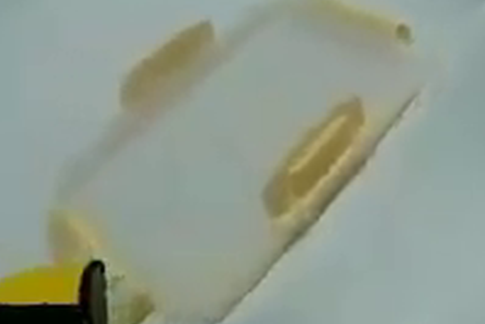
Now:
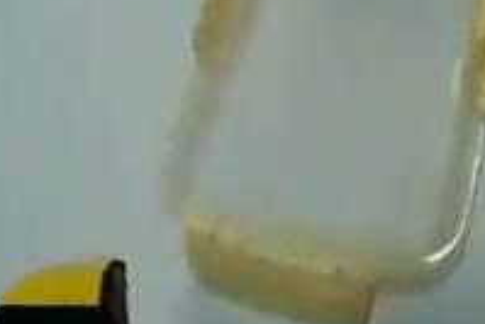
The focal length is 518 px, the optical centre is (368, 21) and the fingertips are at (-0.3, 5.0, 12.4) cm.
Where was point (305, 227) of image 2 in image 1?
[138, 262]
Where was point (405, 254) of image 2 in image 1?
[196, 311]
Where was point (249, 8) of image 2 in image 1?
[185, 85]
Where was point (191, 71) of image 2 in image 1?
[117, 110]
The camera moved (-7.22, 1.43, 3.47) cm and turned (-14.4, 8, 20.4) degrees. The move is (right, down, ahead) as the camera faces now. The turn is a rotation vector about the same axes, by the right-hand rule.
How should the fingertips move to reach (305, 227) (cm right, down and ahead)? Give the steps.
In image 1: (138, 262)
Lens distortion: too large to triangulate
Estimated depth ≈ 16.5 cm
Right of the camera ≈ -2.1 cm
Down from the camera ≈ 7.0 cm
Offset = (right, down, depth) − fingertips = (-2.1, 7.0, 16.5) − (-0.3, 5.0, 12.4) = (-1.8, 2.0, 4.1) cm
Between the fingers? no
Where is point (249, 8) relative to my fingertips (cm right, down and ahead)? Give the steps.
In image 1: (185, 85)
Lens distortion: small
Without the rotation = (185, 85) rotated by (14.4, -8, -20.4) degrees = (116, 33)
Parallax in x = 116 − 249 = -133 px
Pixels from centre = 116 − 368 = -252 px
Depth = (focal length × move right − pixels from centre × move ahead) ÷ parallax = (518 × (-7.22) − (-252) × 3.47) ÷ (-133) = (-3739.96 − (-874.44)) ÷ (-133) = -2865.52 ÷ (-133) = 21.5 cm
Right of the camera = (x − centre x) × depth ÷ focal length = (249 − 368) × 21.5 ÷ 518 = -4.9 cm
Down from the camera = (y − centre y) × depth ÷ focal length = (8 − 21) × 21.5 ÷ 518 = -0.5 cm
Offset = (right, down, depth) − fingertips = (-4.9, -0.5, 21.5) − (-0.3, 5.0, 12.4) = (-4.6, -5.5, 9.1) cm
Between the fingers? no
